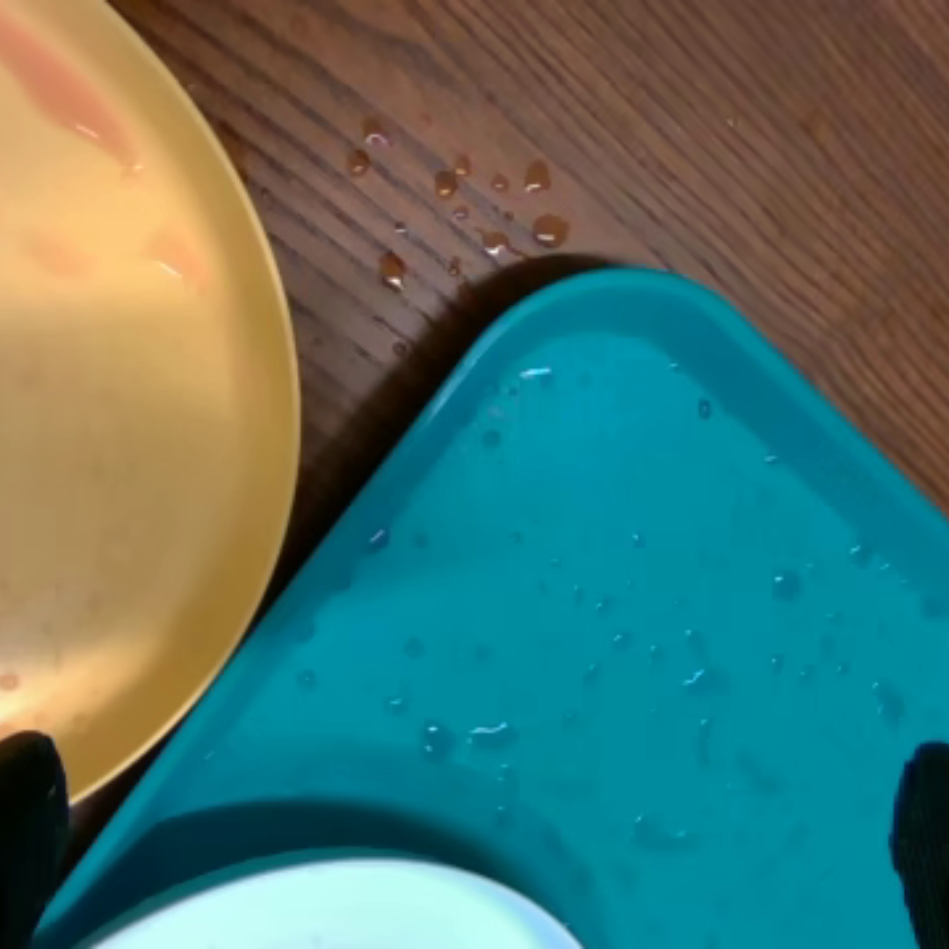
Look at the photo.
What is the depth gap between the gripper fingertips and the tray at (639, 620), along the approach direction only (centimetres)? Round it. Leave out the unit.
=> 12
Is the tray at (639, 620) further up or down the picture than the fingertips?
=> up
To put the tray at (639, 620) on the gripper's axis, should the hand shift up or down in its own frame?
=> down
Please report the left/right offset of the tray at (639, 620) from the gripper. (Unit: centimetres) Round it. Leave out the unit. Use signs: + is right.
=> 4
